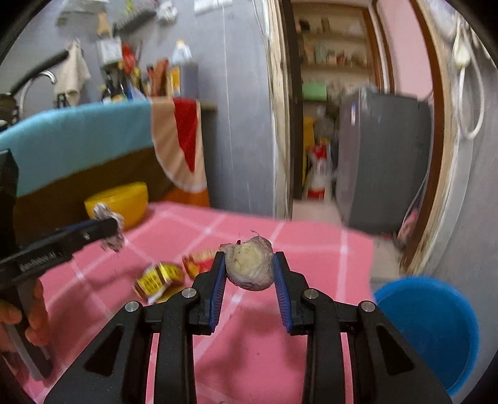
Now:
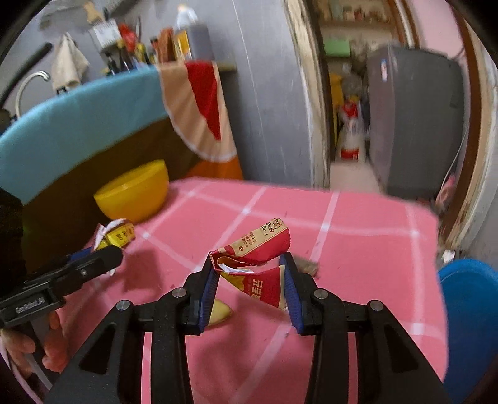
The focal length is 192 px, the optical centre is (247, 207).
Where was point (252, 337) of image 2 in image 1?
hidden
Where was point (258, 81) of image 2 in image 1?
[234, 122]
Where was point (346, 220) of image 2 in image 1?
[288, 241]
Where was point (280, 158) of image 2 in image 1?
[246, 194]
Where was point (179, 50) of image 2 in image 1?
[170, 84]
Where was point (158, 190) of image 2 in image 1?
[139, 207]
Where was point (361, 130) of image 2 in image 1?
[328, 171]
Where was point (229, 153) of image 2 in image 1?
[200, 184]
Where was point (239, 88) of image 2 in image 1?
[216, 126]
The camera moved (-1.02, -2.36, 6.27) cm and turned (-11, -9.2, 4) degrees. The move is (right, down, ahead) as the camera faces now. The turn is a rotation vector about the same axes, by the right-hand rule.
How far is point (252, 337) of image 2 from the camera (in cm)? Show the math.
Same point in image 1: hidden, so can't triangulate
Estimated depth ≈ 12.2 cm
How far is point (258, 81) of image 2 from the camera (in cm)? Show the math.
Same point in image 1: (234, 122)
Lens distortion: too large to triangulate
Estimated depth ≈ 51.2 cm
